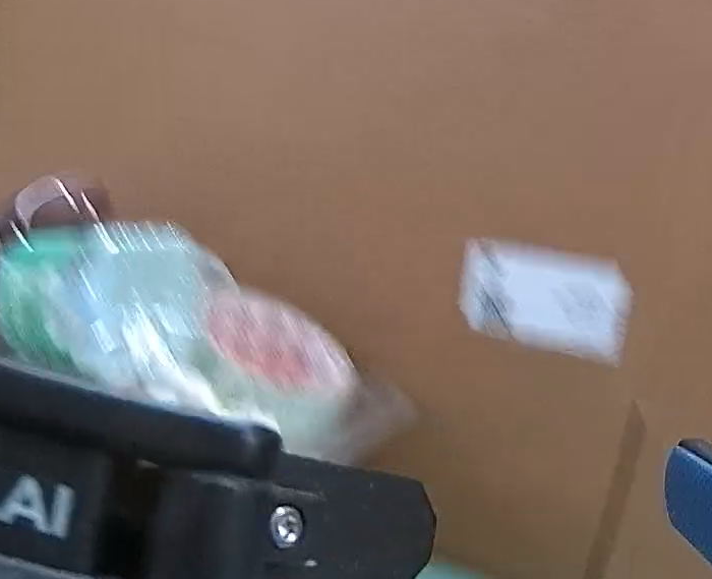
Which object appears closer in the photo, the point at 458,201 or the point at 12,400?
the point at 12,400

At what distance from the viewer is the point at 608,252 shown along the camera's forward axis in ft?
1.014

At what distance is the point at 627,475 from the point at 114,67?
38.5 centimetres

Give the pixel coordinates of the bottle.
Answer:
(98, 304)

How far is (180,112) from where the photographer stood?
43.2cm

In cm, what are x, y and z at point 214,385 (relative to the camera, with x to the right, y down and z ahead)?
(-5.5, 3.7, 29.0)

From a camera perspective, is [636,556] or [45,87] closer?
[636,556]

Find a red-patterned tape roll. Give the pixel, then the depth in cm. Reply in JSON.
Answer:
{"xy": [281, 355], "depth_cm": 32.3}

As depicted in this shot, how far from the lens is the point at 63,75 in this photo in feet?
1.606

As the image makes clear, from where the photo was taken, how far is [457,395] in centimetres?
35.8

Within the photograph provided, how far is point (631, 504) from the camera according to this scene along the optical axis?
320 mm

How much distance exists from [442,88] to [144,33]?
210mm

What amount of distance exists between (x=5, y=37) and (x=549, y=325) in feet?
1.509

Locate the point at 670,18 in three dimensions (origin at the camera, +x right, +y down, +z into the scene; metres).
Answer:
(0.126, -0.111, 0.278)

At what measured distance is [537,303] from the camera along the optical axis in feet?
1.080

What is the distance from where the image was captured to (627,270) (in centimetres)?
30.6

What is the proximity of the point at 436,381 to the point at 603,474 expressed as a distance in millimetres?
91

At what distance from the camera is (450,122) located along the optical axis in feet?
1.113

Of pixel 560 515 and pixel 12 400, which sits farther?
pixel 560 515
